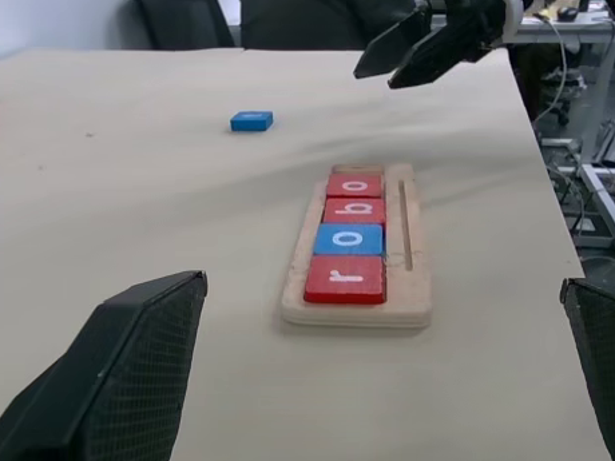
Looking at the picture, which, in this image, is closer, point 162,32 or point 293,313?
point 293,313

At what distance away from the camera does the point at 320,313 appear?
0.658ft

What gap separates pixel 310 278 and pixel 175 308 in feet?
0.42

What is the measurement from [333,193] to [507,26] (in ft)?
0.54

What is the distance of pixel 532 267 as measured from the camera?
24.0 centimetres

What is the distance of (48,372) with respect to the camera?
0.07 meters

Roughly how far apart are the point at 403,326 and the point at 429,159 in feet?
0.64

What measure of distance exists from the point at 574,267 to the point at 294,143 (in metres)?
0.24

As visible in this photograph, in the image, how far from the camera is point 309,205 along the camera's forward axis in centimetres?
30.7

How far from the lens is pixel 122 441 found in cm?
6.5

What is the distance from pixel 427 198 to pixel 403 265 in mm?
96

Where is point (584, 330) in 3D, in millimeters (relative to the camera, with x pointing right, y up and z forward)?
(50, -18, 90)

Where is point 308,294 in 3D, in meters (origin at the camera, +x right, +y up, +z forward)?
(0.000, -0.026, 0.206)

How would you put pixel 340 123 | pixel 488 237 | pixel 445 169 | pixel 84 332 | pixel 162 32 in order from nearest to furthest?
pixel 84 332 → pixel 488 237 → pixel 445 169 → pixel 340 123 → pixel 162 32

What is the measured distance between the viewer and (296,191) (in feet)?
1.09

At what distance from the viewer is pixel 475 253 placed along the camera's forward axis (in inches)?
10.06

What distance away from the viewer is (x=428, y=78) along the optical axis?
35.6 centimetres

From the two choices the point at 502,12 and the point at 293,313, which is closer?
the point at 293,313

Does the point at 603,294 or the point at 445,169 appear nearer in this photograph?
the point at 603,294

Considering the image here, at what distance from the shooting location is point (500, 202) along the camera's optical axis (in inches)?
11.94

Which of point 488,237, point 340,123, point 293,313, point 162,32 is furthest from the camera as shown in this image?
point 162,32

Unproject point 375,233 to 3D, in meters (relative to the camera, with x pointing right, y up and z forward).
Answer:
(0.032, -0.002, 0.244)

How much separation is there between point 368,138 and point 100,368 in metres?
0.37
